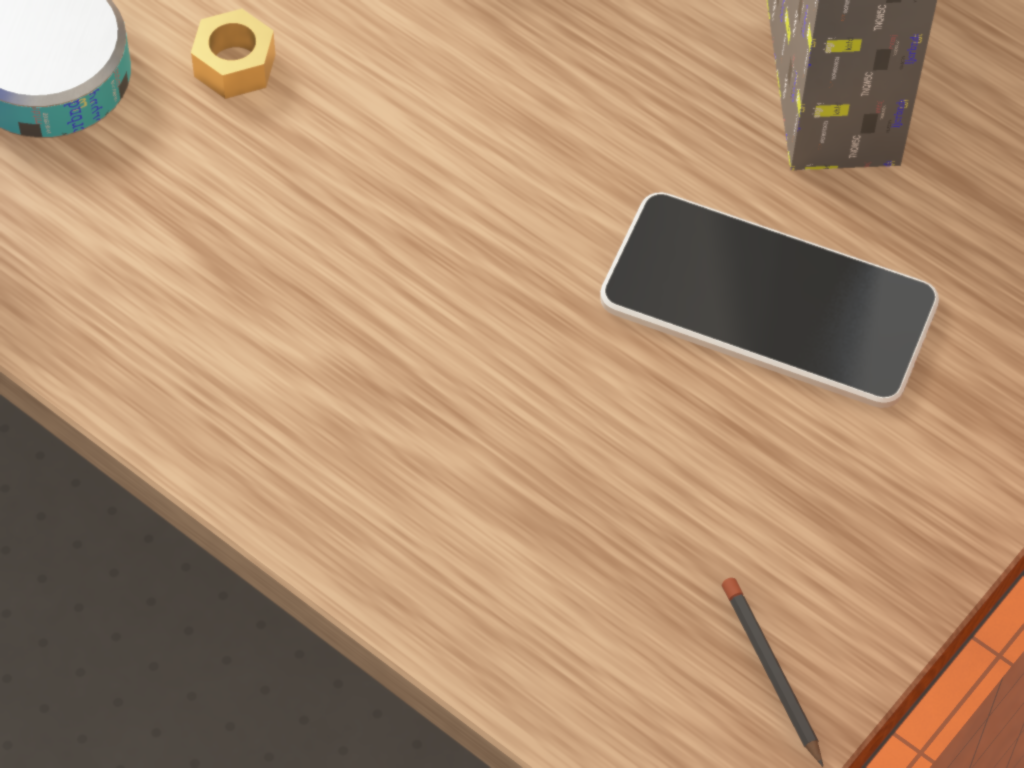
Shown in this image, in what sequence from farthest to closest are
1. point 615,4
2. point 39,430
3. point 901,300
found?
1. point 39,430
2. point 615,4
3. point 901,300

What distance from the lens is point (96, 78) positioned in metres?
1.46

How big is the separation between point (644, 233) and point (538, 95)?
106 mm

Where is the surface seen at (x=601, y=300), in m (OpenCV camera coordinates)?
(0.044, -0.041, 1.425)

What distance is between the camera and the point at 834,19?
1.37 m

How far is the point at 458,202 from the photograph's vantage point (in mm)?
1460

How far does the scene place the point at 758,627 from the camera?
132.8 cm

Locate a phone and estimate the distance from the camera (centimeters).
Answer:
(770, 299), 142.2 centimeters

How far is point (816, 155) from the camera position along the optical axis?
1463 millimetres

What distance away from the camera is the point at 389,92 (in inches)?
58.89

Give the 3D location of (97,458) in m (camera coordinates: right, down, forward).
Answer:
(-0.201, 0.036, 1.398)

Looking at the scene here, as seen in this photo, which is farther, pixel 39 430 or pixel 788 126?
pixel 39 430

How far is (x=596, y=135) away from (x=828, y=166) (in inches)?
4.72

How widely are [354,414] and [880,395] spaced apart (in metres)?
0.26

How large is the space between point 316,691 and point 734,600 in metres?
0.74

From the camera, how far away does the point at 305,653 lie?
204.2 centimetres

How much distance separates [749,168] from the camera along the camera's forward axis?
1474 millimetres

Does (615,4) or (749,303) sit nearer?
(749,303)
